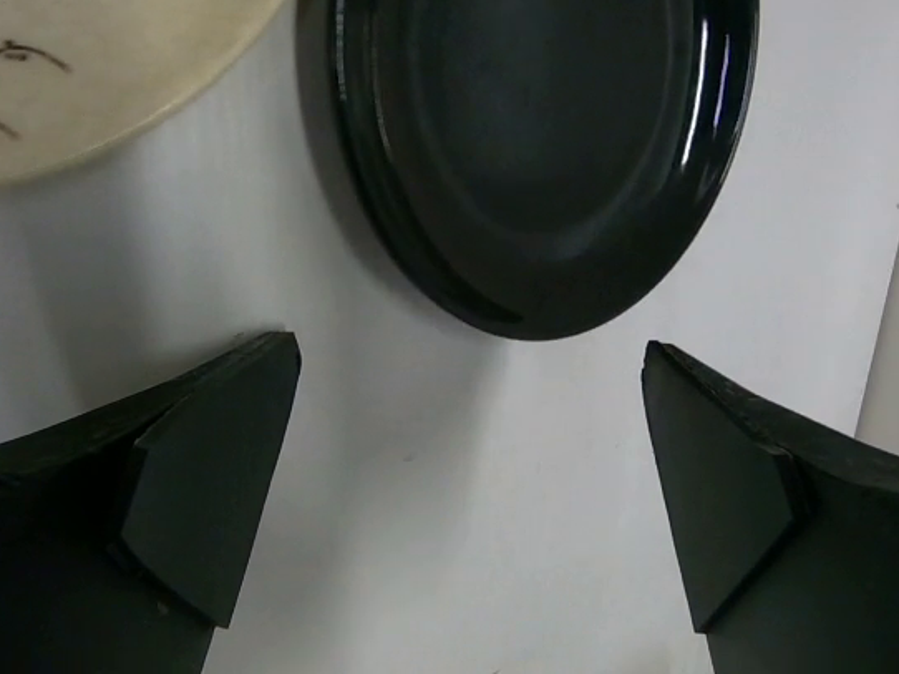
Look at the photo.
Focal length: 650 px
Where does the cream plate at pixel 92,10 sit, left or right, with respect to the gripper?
left
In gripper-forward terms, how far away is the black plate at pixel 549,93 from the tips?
7.4 centimeters
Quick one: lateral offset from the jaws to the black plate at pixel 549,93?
right by 2.2 centimeters
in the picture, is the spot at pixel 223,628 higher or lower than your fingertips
lower
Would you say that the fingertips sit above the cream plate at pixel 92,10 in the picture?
no
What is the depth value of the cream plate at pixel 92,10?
10.9 centimeters
